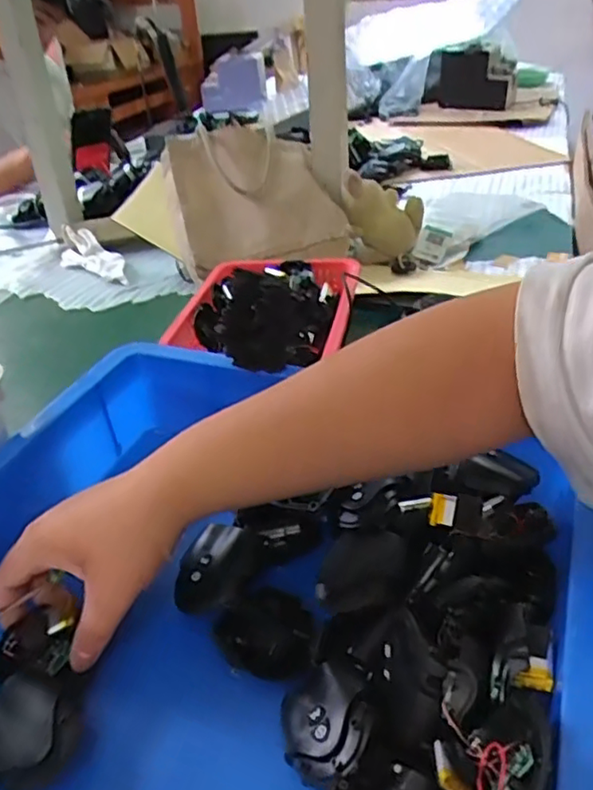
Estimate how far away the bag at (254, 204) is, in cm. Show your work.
Opposite edges: (178, 247), (347, 217)
Physical span ~ 21.8 cm
Span in the image = sqrt((347 - 178)**2 + (247 - 217)**2) = 172 px
Focal length ~ 630 px
Distance = focal length * physical span / span in the image = 630 * 21.8 / 172 = 79.8 cm
